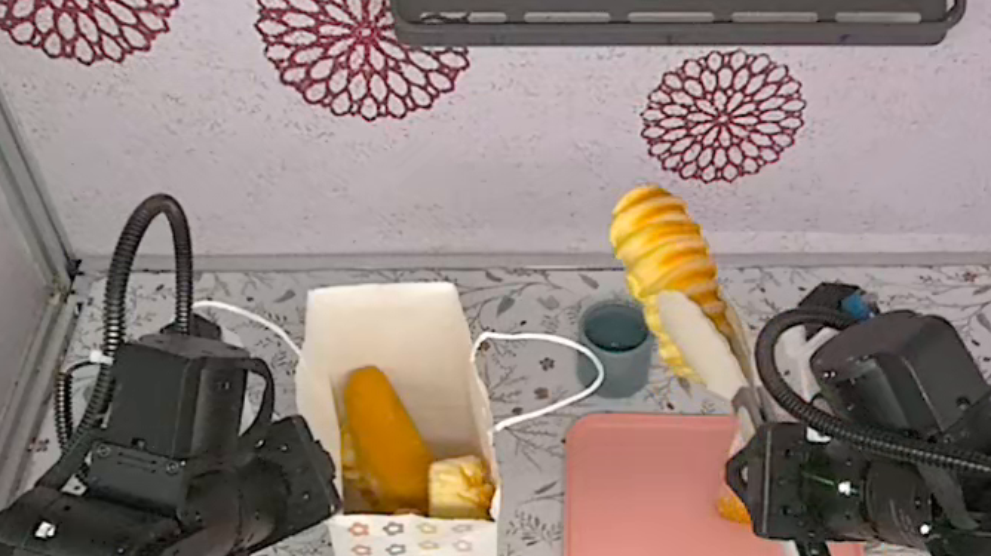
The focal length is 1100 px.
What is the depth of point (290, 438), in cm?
65.4
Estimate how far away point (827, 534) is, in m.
0.625
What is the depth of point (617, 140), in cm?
117.5
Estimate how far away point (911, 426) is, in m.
0.513
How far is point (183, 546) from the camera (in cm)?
52.0
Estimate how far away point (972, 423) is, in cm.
50.6
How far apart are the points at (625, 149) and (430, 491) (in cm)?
52.2
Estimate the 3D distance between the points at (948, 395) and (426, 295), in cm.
44.6
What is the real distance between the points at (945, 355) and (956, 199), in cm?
80.3
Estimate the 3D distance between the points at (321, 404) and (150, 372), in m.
0.321
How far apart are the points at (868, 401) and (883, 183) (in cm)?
77.5
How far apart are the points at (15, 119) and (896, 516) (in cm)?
97.2
